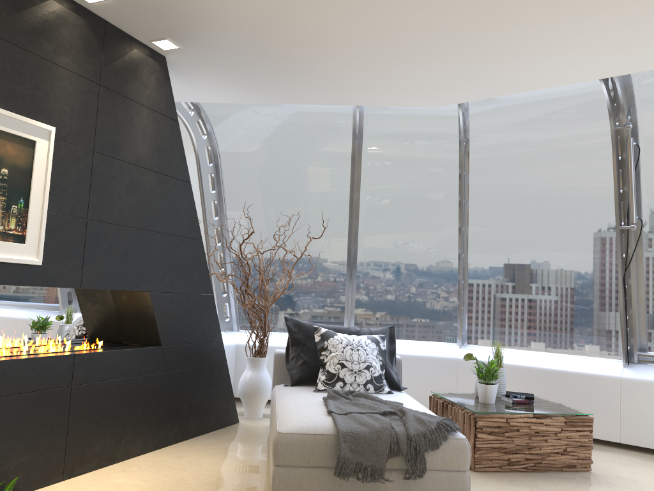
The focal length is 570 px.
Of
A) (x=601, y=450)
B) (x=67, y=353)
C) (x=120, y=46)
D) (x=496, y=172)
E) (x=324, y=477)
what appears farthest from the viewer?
(x=496, y=172)

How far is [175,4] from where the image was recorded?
3.43 metres

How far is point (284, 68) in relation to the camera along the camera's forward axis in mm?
4303

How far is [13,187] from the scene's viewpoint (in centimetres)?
309

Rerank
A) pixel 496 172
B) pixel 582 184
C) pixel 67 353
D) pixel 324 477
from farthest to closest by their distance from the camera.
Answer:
pixel 496 172
pixel 582 184
pixel 67 353
pixel 324 477

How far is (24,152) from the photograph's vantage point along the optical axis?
3.14 m

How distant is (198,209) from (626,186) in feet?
13.9

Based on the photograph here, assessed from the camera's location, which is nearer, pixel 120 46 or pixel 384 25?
pixel 384 25

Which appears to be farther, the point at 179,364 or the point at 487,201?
the point at 487,201

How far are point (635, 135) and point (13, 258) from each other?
4982 millimetres

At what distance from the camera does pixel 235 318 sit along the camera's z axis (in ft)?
21.9

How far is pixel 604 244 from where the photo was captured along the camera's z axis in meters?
5.41

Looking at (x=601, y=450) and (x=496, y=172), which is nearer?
(x=601, y=450)

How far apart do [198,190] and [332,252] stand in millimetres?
1633

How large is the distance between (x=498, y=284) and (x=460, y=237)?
2.25 feet

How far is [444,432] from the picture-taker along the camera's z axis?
10.9ft

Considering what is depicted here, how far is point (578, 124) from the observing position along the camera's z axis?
17.4ft

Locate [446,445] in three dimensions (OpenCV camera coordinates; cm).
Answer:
(69, 116, 329)

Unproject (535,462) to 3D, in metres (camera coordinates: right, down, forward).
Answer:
(1.53, 1.59, 4.15)

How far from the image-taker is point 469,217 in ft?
20.3

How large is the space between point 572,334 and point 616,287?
663 mm

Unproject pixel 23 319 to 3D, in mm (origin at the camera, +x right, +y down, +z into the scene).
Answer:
(-1916, 469, 3574)

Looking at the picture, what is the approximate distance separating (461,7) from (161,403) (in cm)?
338
